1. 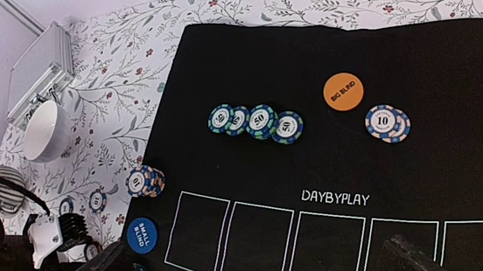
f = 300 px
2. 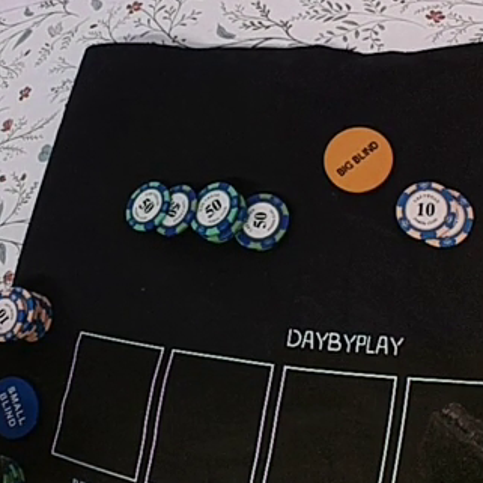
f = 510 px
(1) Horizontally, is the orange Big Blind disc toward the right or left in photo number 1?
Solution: Right
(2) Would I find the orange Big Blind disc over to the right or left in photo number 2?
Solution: Right
